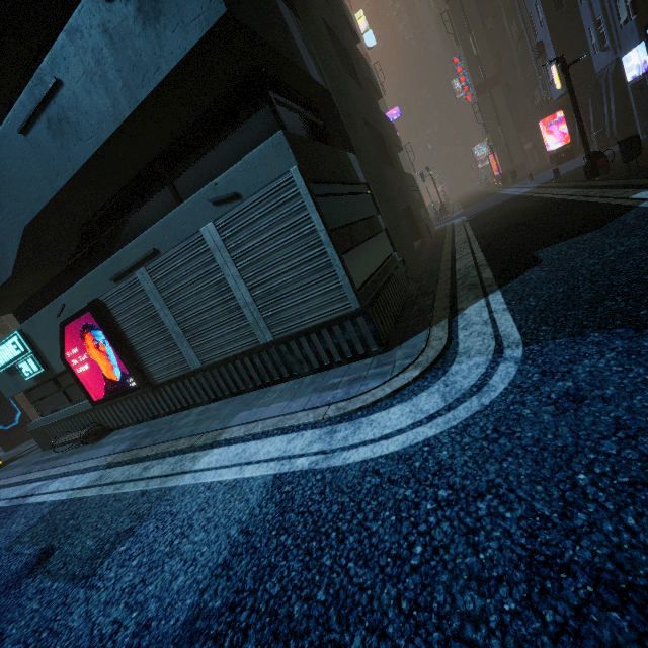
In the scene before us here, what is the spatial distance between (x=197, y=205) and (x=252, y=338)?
2388 millimetres

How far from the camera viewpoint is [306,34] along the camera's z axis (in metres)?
7.25

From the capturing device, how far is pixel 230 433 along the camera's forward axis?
4.92m

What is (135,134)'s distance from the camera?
5.63m

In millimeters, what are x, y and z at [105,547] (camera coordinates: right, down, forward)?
(-2421, 2478, 3596)

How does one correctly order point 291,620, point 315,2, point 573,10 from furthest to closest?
point 573,10
point 315,2
point 291,620

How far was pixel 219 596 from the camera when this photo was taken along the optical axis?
2311mm

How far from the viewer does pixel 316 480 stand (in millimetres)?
3018

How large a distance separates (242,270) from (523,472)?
4.58m

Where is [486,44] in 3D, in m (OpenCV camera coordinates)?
(15.98, -27.53, 31.86)

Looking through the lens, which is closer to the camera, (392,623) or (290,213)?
(392,623)

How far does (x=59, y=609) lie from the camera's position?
298 cm

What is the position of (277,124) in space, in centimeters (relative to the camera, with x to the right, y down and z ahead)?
(-80, -345, 559)

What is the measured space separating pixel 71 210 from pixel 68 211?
62 millimetres

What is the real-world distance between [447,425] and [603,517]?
1.27 m

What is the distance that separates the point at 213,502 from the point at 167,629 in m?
1.22

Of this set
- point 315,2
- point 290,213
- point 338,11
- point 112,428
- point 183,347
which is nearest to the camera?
point 290,213

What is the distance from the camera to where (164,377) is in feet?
23.1

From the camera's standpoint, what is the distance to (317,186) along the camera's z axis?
5.02m

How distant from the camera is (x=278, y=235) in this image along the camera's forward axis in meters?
4.90

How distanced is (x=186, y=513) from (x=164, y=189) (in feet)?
20.8

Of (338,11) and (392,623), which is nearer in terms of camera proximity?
(392,623)

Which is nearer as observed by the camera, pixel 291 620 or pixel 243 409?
pixel 291 620
